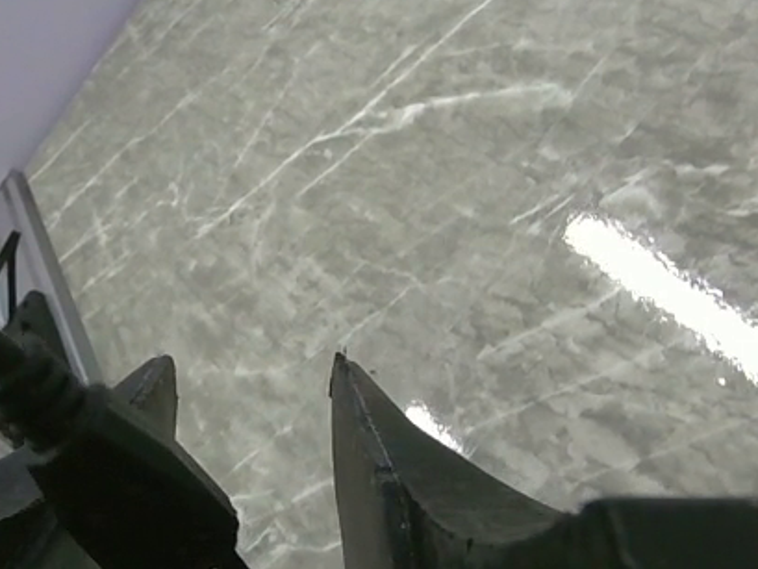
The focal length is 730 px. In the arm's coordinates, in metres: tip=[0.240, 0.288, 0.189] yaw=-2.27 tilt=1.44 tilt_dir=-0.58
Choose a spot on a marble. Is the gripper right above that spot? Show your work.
Marble: pixel (423, 82)
Spot straight below the gripper: (589, 522)
Gap right in the image ≈ -0.039 m
Gap up in the image ≈ 0.239 m
Image right, in the arm's axes = (cos(yaw), sin(yaw)) = (cos(-2.27), sin(-2.27)) = (-0.644, -0.765)
Image up, in the arm's axes = (-sin(yaw), cos(yaw)) = (0.765, -0.644)
Move = gap right · image right + gap up · image up = -0.039 · (-0.644, -0.765) + 0.239 · (0.765, -0.644) = (0.208, -0.124) m
New position = tip + move = (0.240, 0.288) + (0.208, -0.124) = (0.448, 0.164) m
Length of the move = √(0.208² + (-0.124)²) = 0.242 m
Lined up (within 0.02 m)? 0.242 ≥ 0.02, so no
